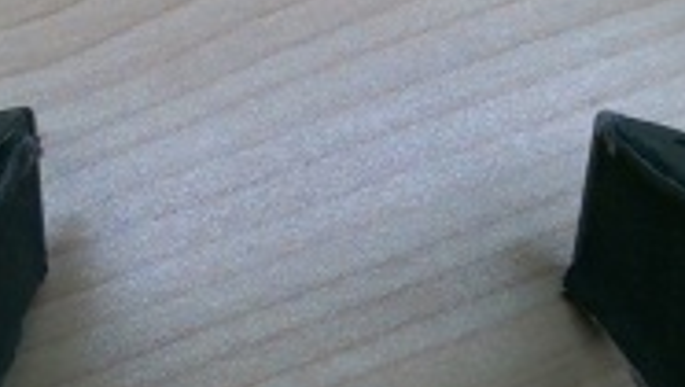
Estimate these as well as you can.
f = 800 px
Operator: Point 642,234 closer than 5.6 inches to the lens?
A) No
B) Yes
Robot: B
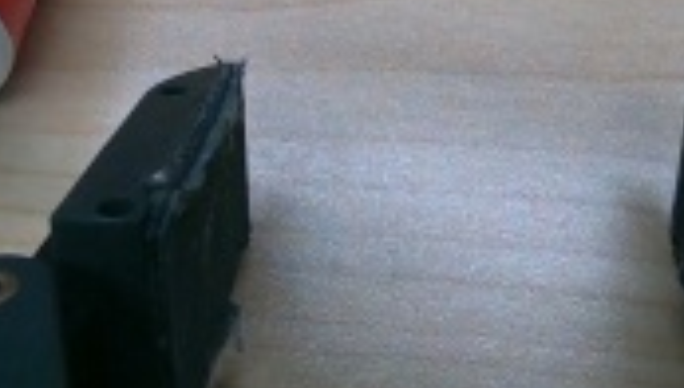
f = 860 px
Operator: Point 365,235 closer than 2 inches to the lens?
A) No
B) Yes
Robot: A
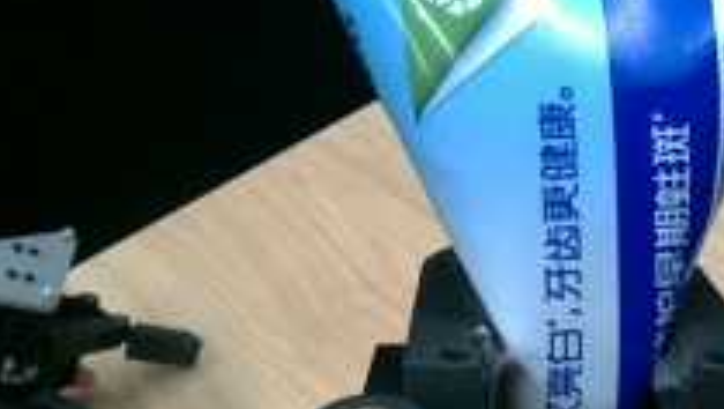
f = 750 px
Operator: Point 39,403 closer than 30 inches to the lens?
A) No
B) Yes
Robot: B
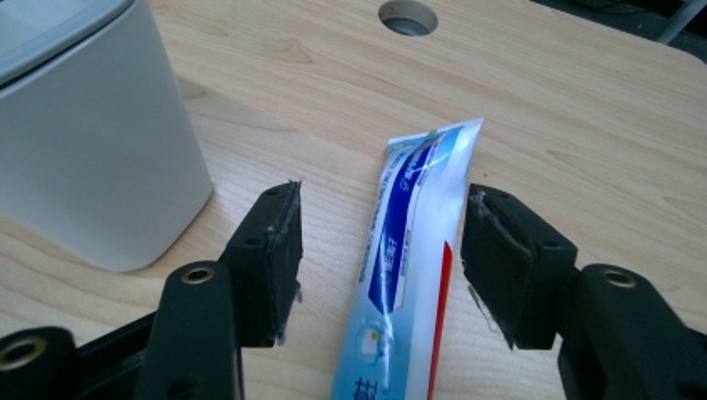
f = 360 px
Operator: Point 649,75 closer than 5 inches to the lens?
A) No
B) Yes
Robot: A
